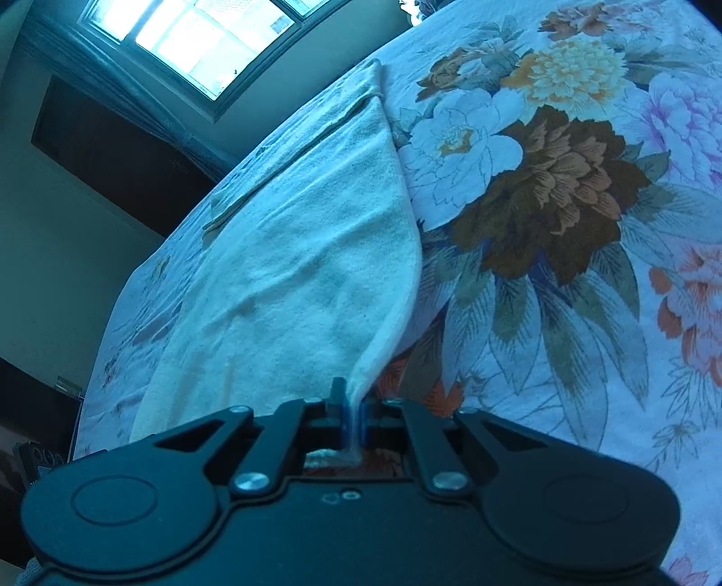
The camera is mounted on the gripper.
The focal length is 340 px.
Q: is the bedspread @ <564, 203> more distant from the lens than the dark doorway @ <113, 149>
A: no
Q: What depth would a depth sensor at the camera report for the spot at <279, 347>?
A: 22.9 cm
Q: Do you think the spot at <467, 177> or the spot at <284, 333> is closer to the camera?
A: the spot at <467, 177>
Q: How far is the spot at <344, 278> from where the picture was taken?
A: 20.9 cm
Q: Give me the depth of the spot at <312, 321>.
A: 21.6 cm
Q: What is the distance between the camera and the spot at <409, 153>?
A: 24.2 cm
Q: Estimate the true distance between the bedspread @ <564, 203> and the dark doorway @ <113, 149>.
A: 268.7 cm
Q: Need depth of the spot at <344, 34> from the camera.
A: 144.5 cm
